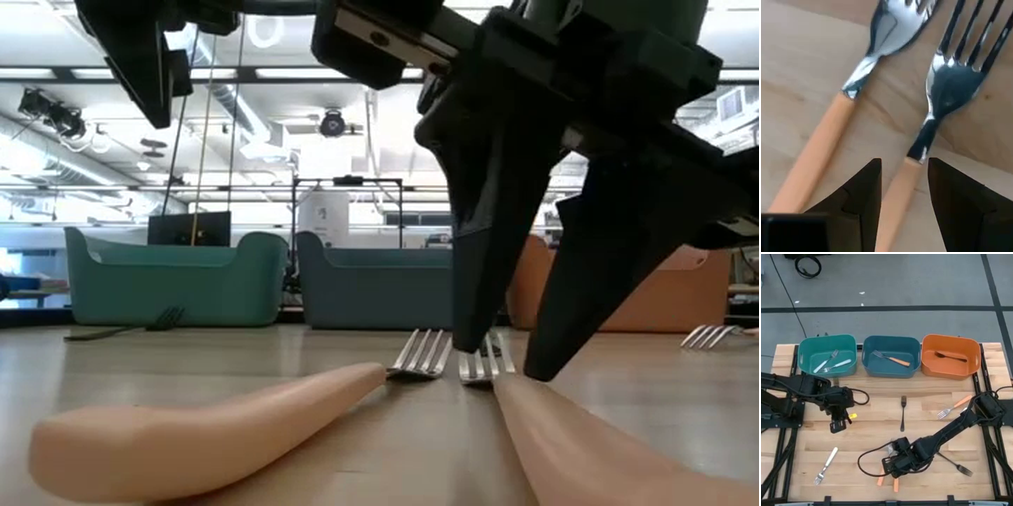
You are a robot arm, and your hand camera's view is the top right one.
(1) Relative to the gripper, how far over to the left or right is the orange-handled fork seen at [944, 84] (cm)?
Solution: right: 1.5 centimetres
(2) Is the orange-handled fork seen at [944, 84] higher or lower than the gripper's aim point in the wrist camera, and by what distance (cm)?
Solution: up: 3.8 centimetres
